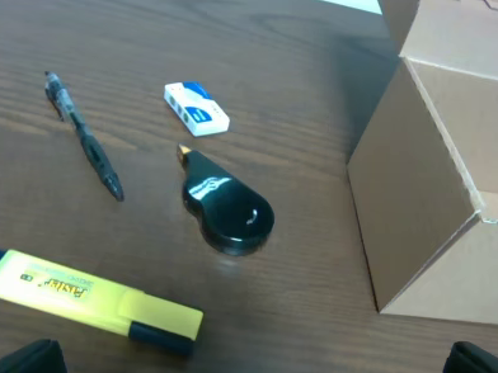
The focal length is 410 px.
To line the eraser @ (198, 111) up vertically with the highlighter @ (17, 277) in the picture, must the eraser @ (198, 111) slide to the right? No.
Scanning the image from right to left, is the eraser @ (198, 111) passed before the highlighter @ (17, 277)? Yes.
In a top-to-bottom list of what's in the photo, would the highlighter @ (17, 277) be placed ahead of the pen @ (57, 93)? No.
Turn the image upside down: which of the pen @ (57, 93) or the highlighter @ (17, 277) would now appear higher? The highlighter.
